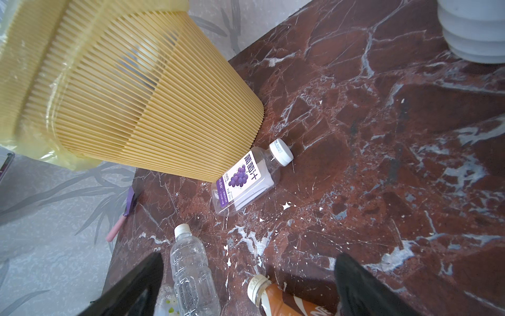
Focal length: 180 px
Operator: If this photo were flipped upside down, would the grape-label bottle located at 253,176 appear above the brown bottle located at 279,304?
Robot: no
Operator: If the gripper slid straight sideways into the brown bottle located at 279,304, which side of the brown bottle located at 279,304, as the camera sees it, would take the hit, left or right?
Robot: left
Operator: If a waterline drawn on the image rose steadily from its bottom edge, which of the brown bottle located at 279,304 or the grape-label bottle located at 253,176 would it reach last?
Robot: the grape-label bottle
